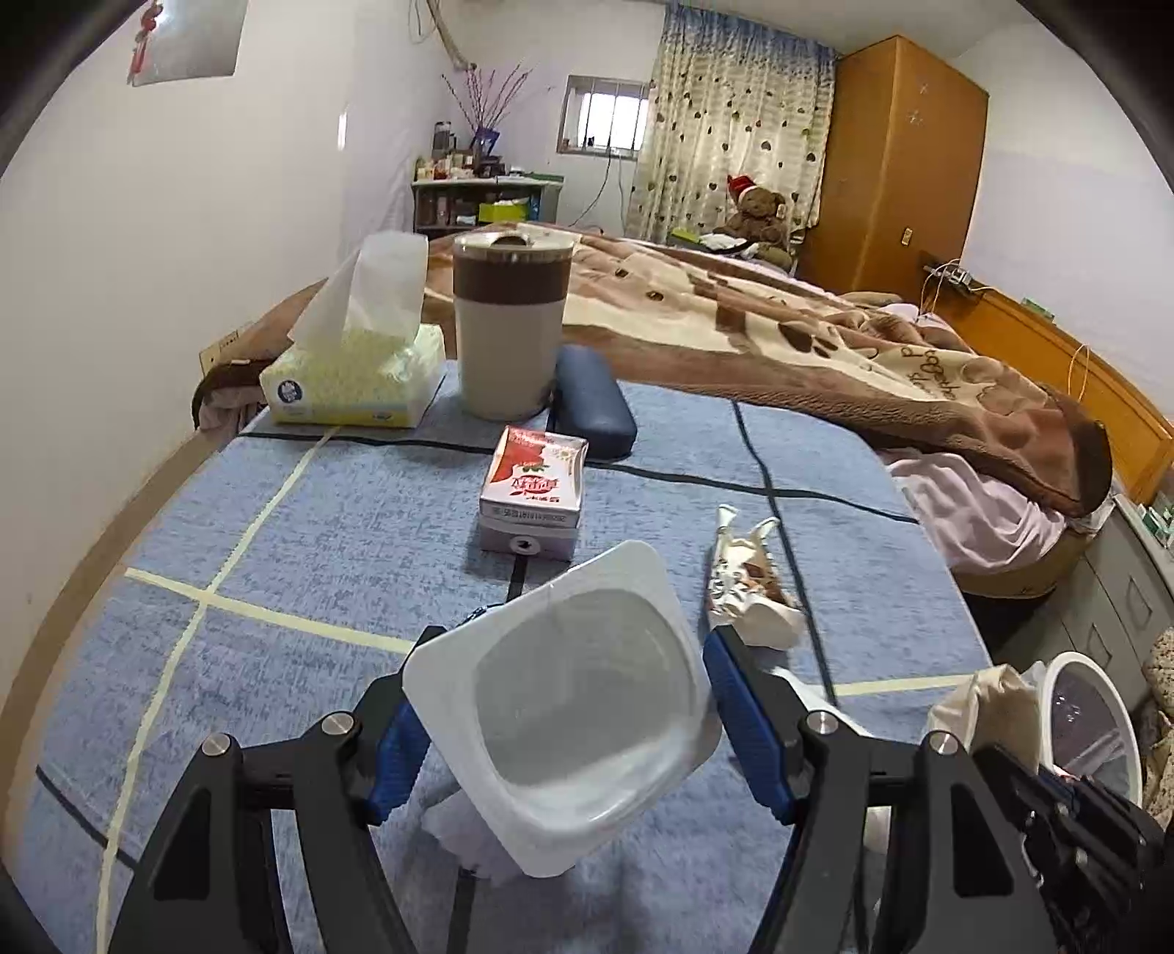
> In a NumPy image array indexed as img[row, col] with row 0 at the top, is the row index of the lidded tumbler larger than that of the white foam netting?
No.
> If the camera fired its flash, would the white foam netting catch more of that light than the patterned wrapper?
Yes.
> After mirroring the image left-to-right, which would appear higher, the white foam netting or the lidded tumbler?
The lidded tumbler.
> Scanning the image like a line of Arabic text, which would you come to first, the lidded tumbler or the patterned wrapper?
The patterned wrapper.
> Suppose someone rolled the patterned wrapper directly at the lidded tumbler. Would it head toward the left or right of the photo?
Left.
